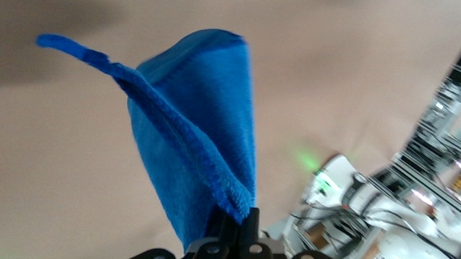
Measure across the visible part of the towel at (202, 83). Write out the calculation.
True size ~ 10.8 cm
Opposite edges: (134, 134), (248, 51)
Apparent size = sqrt((248 - 134)**2 + (134 - 51)**2) = 141 px
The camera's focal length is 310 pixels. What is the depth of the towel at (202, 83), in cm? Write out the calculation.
Distance = focal length * true size / apparent size = 310 * 10.8 / 141 = 23.7 cm
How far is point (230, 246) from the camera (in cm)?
12.7
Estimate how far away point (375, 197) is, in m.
1.026
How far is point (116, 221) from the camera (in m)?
0.631
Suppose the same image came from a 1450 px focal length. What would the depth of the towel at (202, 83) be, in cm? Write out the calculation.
Distance = focal length * true size / apparent size = 1450 * 10.8 / 141 = 111.1 cm
